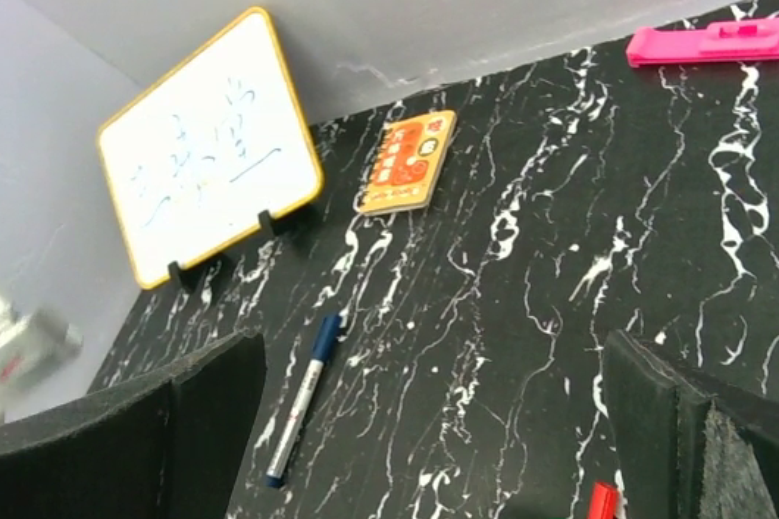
With respect to the blue cap at pixel (331,325), does a leftward slide of the gripper in the camera image move it toward it or away from it?

Toward it.

If the red cap at pixel (604,497) and the blue cap at pixel (331,325) are sorted by x with reverse=False, which ends up last, the red cap at pixel (604,497) or the blue cap at pixel (331,325)?

The red cap.

Moving at the same steady speed straight from the camera, which could the gripper reach last, the blue cap at pixel (331,325) or the red cap at pixel (604,497)?

The blue cap.

Moving the red cap at pixel (604,497) the least distance sideways to touch a side border, which border, left or right, would it touch?

Right.

If the photo is revealed on screen with a downward wipe, which of the red cap at pixel (604,497) or the blue cap at pixel (331,325) shows up first?

The blue cap.

